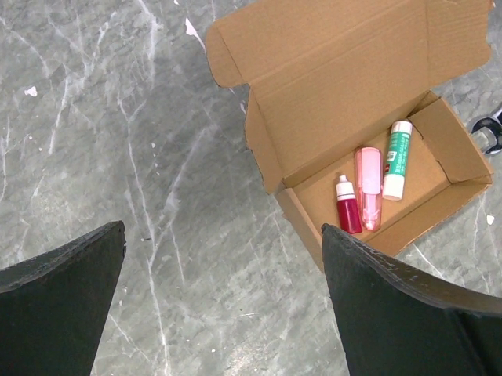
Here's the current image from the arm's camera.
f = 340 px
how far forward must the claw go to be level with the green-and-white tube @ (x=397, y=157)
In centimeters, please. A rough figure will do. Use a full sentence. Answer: Along the gripper's pointing direction, the green-and-white tube @ (x=397, y=157) lies ahead of the fingertips by 16 centimeters.
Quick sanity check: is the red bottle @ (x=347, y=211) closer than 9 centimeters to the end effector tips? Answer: no
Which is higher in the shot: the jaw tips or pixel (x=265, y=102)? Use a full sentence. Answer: In the shot, pixel (x=265, y=102) appears higher than the jaw tips.
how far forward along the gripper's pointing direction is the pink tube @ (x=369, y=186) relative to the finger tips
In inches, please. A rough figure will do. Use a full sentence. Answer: The axial distance from the jaws to the pink tube @ (x=369, y=186) is 5 inches.
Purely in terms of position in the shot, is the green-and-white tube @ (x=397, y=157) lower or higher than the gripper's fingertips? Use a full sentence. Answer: The green-and-white tube @ (x=397, y=157) is higher in the shot.
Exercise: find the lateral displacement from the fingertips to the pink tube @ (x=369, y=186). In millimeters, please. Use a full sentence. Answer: Measured left/right from the fingertips, the pink tube @ (x=369, y=186) sits 139 millimeters right.
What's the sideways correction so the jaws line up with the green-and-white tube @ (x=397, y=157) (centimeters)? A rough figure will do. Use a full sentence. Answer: With respect to the gripper tips, the lateral displacement of the green-and-white tube @ (x=397, y=157) is 17 centimeters right.
